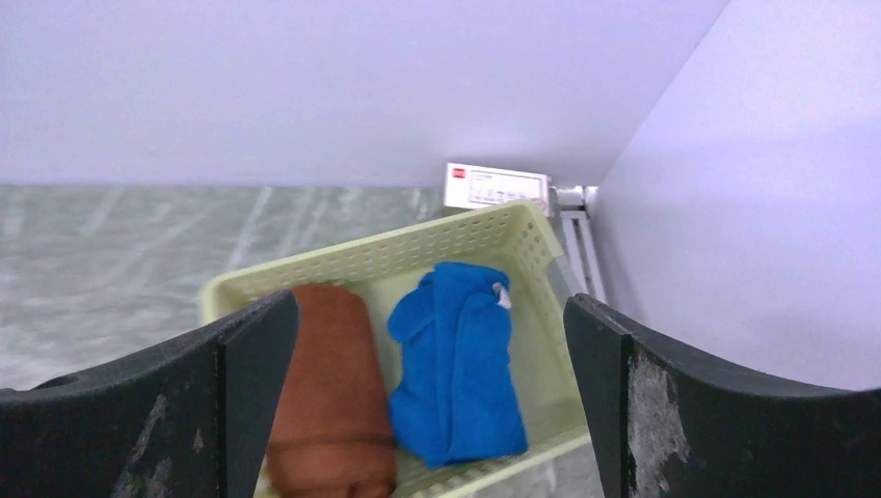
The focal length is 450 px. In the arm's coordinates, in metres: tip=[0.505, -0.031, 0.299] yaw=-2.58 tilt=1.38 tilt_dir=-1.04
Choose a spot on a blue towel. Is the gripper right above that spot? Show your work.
Blue towel: at (457, 422)
Spot straight below the gripper: (409, 414)
Error right in the picture ~ 0.036 m
Error up in the picture ~ -0.008 m
Picture right, in the arm's axes = (cos(yaw), sin(yaw)) = (cos(-2.58), sin(-2.58)) = (-0.846, -0.533)
Picture up, in the arm's axes = (-sin(yaw), cos(yaw)) = (0.533, -0.846)
Move = error right * picture right + error up * picture up = 0.036 * (-0.846, -0.533) + (-0.008) * (0.533, -0.846) = (-0.035, -0.012) m
Target = tip + move = (0.505, -0.031) + (-0.035, -0.012) = (0.470, -0.043) m
Distance to move = sqrt((-0.035)**2 + (-0.012)**2) = 0.037 m
Lined up (within 0.02 m)? 0.037 >= 0.02, so no
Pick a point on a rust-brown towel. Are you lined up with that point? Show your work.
Rust-brown towel: at (331, 440)
Spot straight below the gripper: (409, 414)
Error right in the picture ~ -0.055 m
Error up in the picture ~ -0.021 m
Picture right, in the arm's axes = (cos(yaw), sin(yaw)) = (cos(-2.58), sin(-2.58)) = (-0.846, -0.533)
Picture up, in the arm's axes = (-sin(yaw), cos(yaw)) = (0.533, -0.846)
Move = error right * picture right + error up * picture up = -0.055 * (-0.846, -0.533) + (-0.021) * (0.533, -0.846) = (0.035, 0.047) m
Target = tip + move = (0.505, -0.031) + (0.035, 0.047) = (0.540, 0.016) m
Distance to move = sqrt(0.035**2 + 0.047**2) = 0.059 m
Lined up (within 0.02 m)? 0.059 >= 0.02, so no
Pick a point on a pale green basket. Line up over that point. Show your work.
Pale green basket: at (500, 238)
Spot straight below the gripper: (409, 414)
Error right in the picture ~ 0.086 m
Error up in the picture ~ 0.175 m
Picture right, in the arm's axes = (cos(yaw), sin(yaw)) = (cos(-2.58), sin(-2.58)) = (-0.846, -0.533)
Picture up, in the arm's axes = (-sin(yaw), cos(yaw)) = (0.533, -0.846)
Move = error right * picture right + error up * picture up = 0.086 * (-0.846, -0.533) + 0.175 * (0.533, -0.846) = (0.021, -0.194) m
Target = tip + move = (0.505, -0.031) + (0.021, -0.194) = (0.526, -0.225) m
Distance to move = sqrt(0.021**2 + (-0.194)**2) = 0.195 m
Lined up before moving (within 0.02 m)? 0.195 >= 0.02, so no
